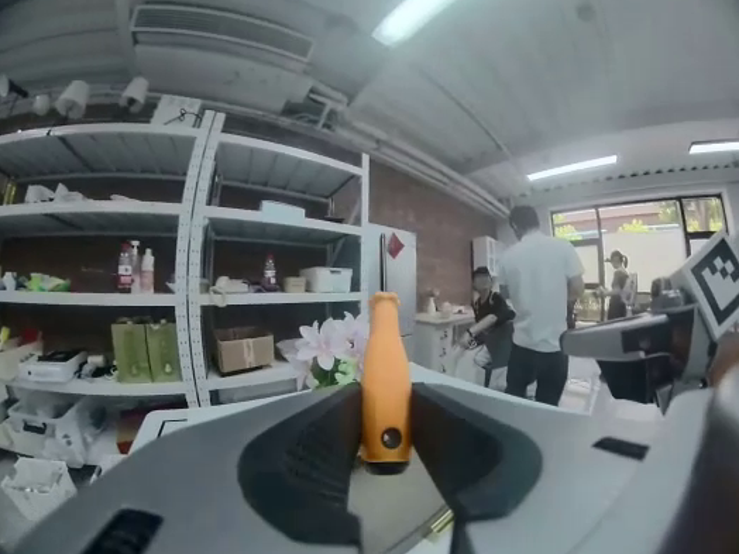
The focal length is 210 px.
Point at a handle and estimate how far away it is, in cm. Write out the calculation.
Location: (384, 379)
Edge pixels: (360, 383), (411, 383)
Size in the image = 411 - 360 = 51 px
True size ≈ 2.5 cm
Distance from the camera = focal length * true size / size in the image = 210 * 2.5 / 51 = 10.3 cm
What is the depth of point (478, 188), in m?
2.873
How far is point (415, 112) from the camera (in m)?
1.884
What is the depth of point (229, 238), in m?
1.362
